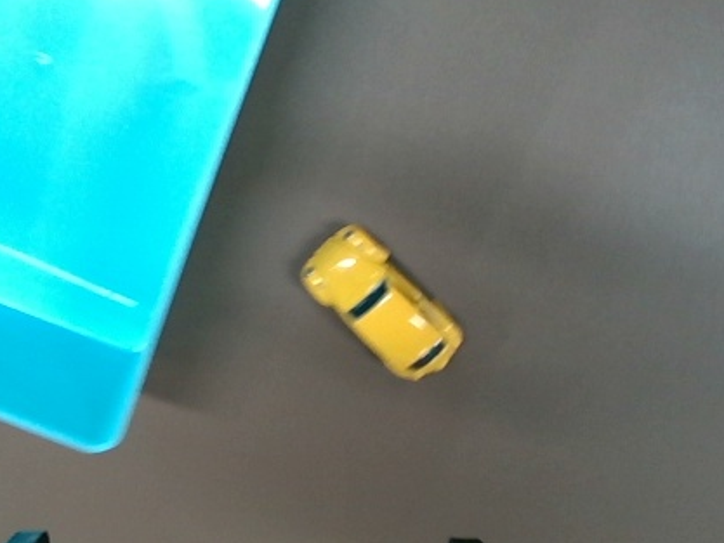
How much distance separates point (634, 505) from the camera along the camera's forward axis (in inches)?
18.64

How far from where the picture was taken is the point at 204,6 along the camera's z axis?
0.37m

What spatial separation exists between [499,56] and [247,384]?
24.7 cm

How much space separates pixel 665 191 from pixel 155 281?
1.008 feet

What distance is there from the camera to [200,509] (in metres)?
0.46

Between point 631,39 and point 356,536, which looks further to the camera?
point 356,536

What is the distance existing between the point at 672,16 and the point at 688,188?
0.10 m

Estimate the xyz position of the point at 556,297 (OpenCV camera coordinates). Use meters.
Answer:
(0.119, 0.017, 0.428)

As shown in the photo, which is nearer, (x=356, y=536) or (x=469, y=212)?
(x=469, y=212)

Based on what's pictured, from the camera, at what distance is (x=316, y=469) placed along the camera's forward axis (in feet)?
1.48

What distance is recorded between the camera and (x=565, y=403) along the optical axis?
448 millimetres

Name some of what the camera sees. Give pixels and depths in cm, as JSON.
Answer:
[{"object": "bin", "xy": [106, 384], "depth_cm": 37.5}, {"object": "car", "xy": [382, 300], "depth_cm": 39.3}]

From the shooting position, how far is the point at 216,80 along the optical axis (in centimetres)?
37.7

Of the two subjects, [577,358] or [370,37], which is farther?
[577,358]

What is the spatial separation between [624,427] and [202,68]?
0.35 metres

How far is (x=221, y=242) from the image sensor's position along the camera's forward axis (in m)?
0.41

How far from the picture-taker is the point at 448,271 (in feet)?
1.38

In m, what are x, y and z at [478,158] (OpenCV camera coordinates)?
(0.066, -0.064, 0.402)
